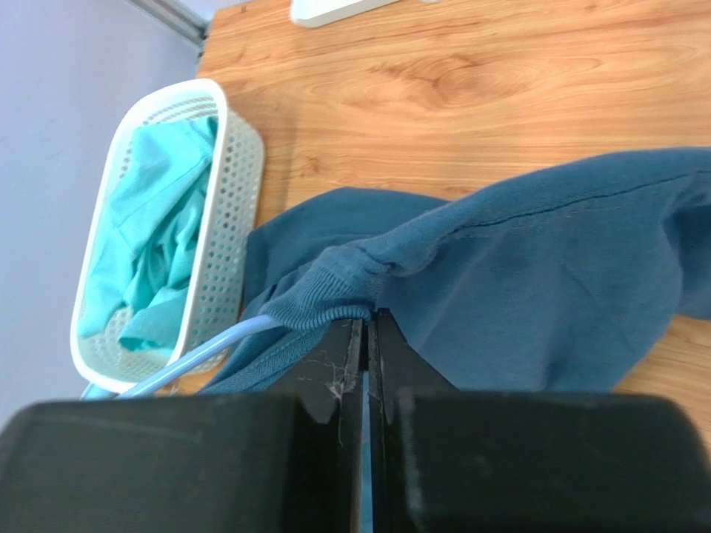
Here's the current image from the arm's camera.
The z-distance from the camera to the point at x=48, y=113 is sixty-five centimetres.
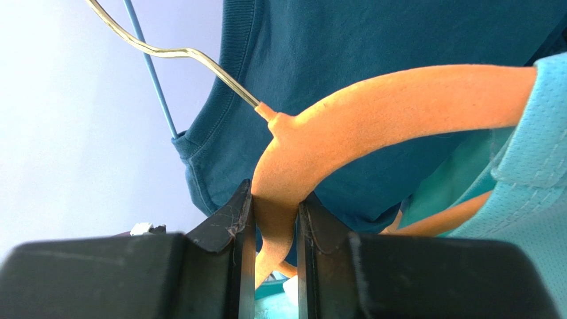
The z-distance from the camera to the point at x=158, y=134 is sixty-six centimetres.
